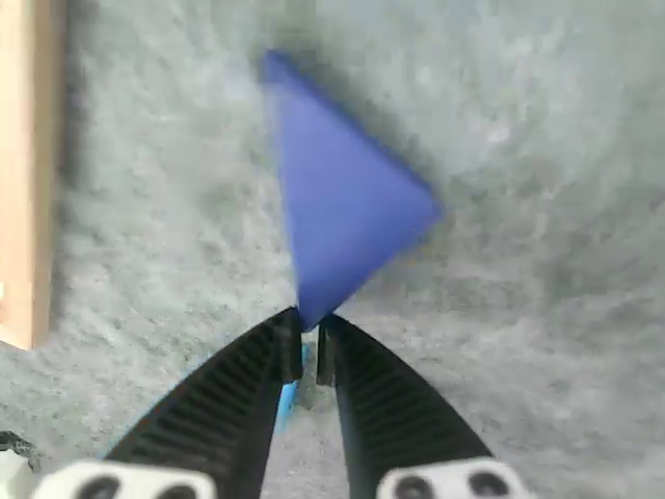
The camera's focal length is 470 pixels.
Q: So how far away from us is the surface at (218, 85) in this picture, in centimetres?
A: 10.0 cm
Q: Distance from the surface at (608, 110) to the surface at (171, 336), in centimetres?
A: 13.1 cm
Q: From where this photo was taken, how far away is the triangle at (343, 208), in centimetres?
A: 10.3 cm
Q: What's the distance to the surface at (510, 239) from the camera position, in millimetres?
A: 108 mm
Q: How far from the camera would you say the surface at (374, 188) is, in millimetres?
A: 100 mm
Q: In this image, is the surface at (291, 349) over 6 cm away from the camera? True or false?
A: true
